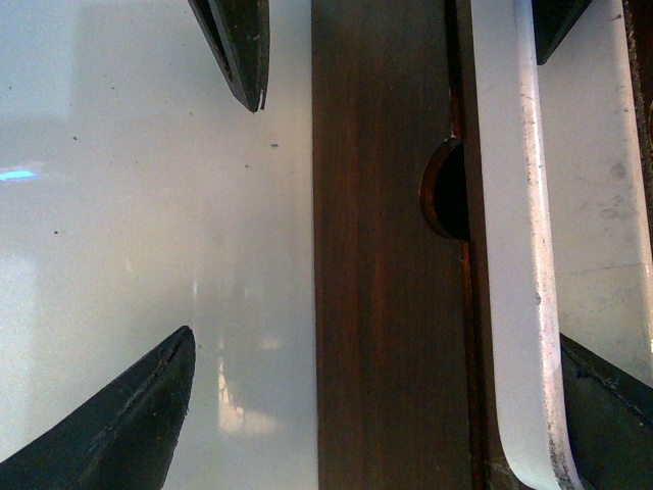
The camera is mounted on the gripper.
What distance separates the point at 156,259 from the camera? 20.5 cm
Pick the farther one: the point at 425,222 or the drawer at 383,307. The drawer at 383,307
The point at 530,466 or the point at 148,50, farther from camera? The point at 148,50
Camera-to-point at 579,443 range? 8.5 cm
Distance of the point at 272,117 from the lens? 24.8 cm
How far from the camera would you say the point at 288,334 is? 23.6 cm
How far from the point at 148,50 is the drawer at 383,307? 18.3 cm
